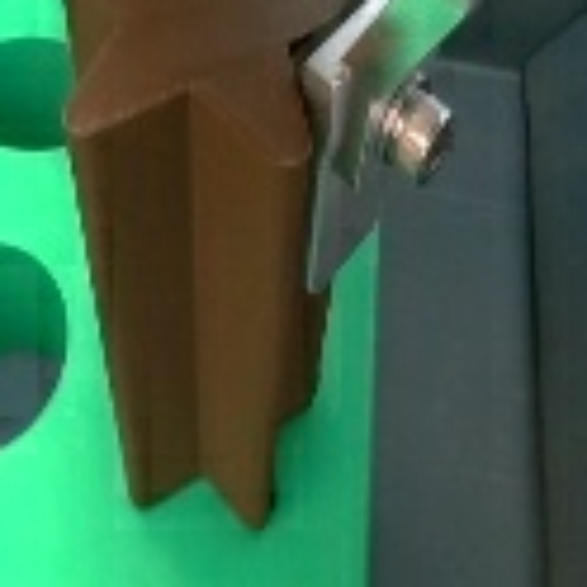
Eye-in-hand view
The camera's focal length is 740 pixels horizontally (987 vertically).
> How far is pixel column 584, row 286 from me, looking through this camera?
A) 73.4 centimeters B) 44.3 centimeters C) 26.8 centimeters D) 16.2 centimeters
C) 26.8 centimeters
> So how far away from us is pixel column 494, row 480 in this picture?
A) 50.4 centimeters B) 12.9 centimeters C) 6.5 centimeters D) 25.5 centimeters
D) 25.5 centimeters
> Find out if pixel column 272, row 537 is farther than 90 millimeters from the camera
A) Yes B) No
A) Yes
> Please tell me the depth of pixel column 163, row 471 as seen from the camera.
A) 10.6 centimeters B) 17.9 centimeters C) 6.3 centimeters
B) 17.9 centimeters
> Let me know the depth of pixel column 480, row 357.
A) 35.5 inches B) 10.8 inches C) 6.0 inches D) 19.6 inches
B) 10.8 inches
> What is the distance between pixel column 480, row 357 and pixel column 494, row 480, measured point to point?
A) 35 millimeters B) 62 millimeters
A) 35 millimeters
